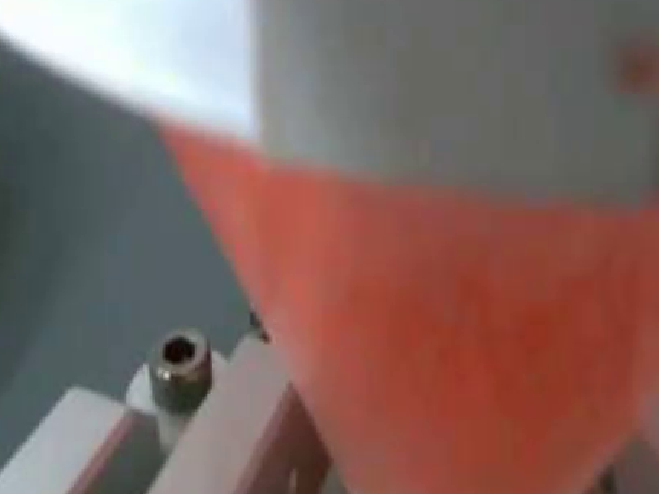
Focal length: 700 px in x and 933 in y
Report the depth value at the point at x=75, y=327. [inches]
13.7 inches
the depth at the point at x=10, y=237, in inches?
14.7 inches
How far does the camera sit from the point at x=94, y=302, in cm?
35.4 centimeters
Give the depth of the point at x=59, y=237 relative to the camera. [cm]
37.2 centimeters
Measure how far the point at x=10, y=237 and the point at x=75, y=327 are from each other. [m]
0.062 meters
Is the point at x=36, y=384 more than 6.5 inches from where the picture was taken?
Yes
